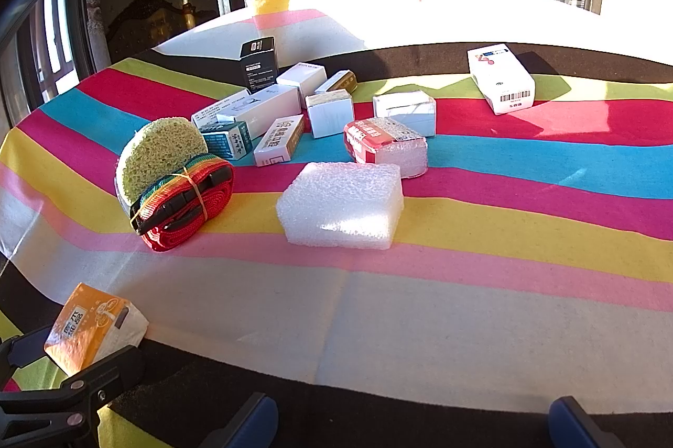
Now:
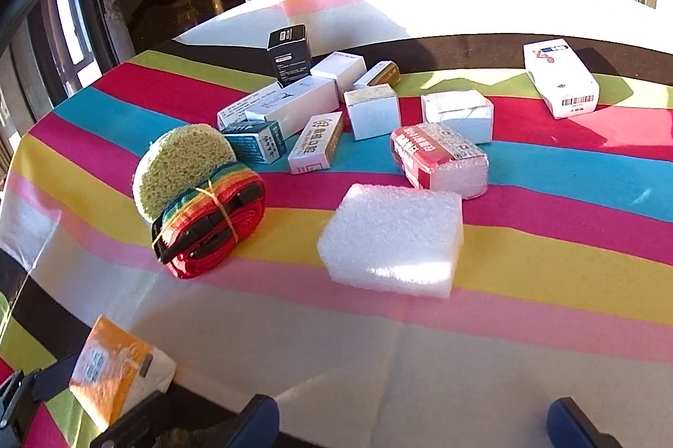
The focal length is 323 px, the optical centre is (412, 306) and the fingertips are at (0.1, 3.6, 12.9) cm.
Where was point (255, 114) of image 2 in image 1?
[225, 116]
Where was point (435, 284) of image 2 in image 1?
[376, 236]
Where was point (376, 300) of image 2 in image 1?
[325, 254]
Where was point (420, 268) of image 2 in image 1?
[362, 221]
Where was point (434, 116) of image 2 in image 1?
[382, 112]
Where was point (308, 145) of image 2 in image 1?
[272, 140]
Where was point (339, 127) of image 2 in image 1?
[300, 127]
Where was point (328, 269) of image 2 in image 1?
[285, 230]
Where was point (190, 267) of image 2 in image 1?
[164, 238]
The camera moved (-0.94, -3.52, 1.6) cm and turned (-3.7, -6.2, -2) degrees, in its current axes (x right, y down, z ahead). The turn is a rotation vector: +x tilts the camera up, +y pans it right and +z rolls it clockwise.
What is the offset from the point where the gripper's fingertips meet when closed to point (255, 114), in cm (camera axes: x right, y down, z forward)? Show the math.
Same point in image 1: (225, 116)
Lens distortion: too large to triangulate
Depth by eye ≈ 22.1 cm
Right of the camera ≈ -13.7 cm
Down from the camera ≈ -16.9 cm
From the fingertips = (right, down, depth) - fingertips = (-13.7, -16.9, 22.1) - (0.1, 3.6, 12.9) = (-13.8, -20.5, 9.2) cm
Would the fingertips close on that exact spot? no
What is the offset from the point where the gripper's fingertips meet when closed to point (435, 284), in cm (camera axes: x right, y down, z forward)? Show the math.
Same point in image 1: (376, 236)
Lens distortion: small
With the camera's turn undone = (376, 236) rotated by (3.7, 6.2, 2) degrees = (414, 214)
Disparity in y = 214 - 284 = -70 px
Pixels from centre = 214 - 306 = -92 px
Depth = (focal length × move down - pixels from centre × move ahead) / disparity = (323 × (-3.52) - (-92) × 1.6) / (-70) = (-1136.96 - (-147.2)) / (-70) = -989.76 / (-70) = 14.1 cm
Right of the camera = (x - centre x) × depth / focal length = (435 - 412) × 14.1 / 323 = 1.0 cm
Down from the camera = (y - centre y) × depth / focal length = (284 - 306) × 14.1 / 323 = -1.0 cm
From the fingertips = (right, down, depth) - fingertips = (1.0, -1.0, 14.1) - (0.1, 3.6, 12.9) = (0.9, -4.6, 1.2) cm
Would the fingertips close on that exact spot? no
